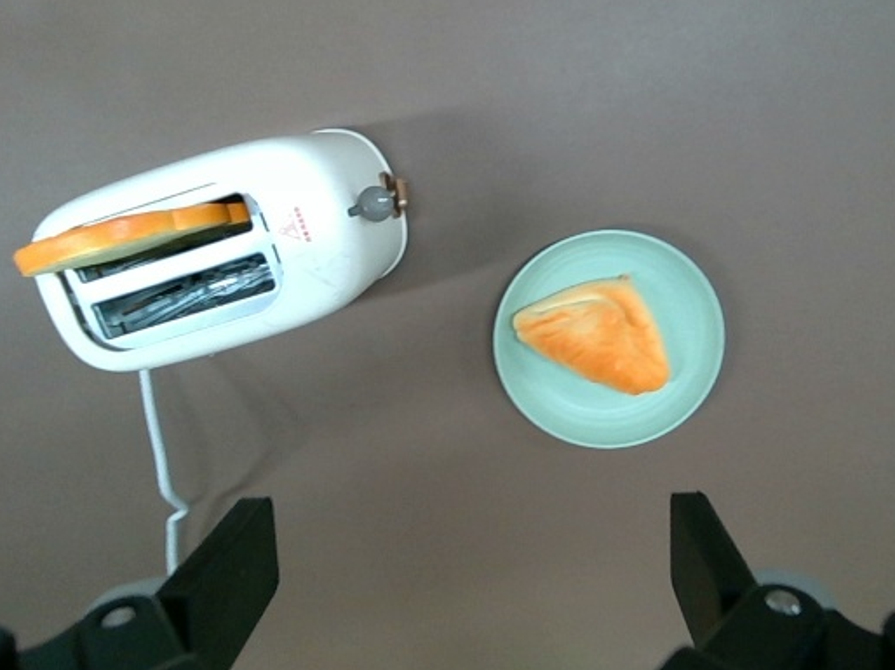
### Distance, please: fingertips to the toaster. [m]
approximately 0.315 m

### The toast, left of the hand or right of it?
left

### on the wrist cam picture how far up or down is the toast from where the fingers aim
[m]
0.037 m up

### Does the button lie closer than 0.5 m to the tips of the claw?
yes

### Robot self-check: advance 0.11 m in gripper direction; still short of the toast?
yes

